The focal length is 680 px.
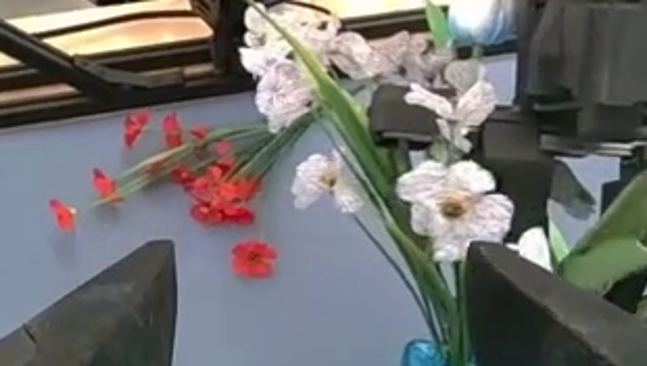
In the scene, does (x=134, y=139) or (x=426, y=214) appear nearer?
(x=426, y=214)

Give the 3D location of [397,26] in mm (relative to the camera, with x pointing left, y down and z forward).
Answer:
(-79, -171, 738)

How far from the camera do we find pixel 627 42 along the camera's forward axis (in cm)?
22.8

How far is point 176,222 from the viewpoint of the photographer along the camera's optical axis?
1.895ft

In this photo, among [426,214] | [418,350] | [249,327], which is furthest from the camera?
[249,327]

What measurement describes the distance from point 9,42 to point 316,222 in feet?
1.042

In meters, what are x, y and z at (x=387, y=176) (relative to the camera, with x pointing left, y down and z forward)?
(-0.025, -0.003, 0.282)

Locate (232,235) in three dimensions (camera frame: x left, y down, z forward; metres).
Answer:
(0.078, 0.044, 0.571)

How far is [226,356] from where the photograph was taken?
0.503 m

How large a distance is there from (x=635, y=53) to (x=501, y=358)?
16.8cm

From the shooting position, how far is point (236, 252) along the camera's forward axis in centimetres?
55.5

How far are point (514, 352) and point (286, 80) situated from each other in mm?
216

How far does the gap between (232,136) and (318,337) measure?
0.209 meters

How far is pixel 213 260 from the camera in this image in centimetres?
55.5

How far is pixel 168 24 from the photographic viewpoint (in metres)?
0.730

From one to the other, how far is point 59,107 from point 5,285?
0.636 ft

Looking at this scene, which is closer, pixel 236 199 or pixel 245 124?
pixel 236 199

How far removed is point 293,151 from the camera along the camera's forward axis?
0.633m

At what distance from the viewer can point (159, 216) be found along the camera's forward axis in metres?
0.580

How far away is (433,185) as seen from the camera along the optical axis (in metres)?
0.250

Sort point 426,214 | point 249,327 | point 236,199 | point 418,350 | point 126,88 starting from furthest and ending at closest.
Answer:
point 126,88 → point 236,199 → point 249,327 → point 418,350 → point 426,214

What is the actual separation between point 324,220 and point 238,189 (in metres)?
0.079

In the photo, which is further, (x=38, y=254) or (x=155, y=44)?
(x=155, y=44)
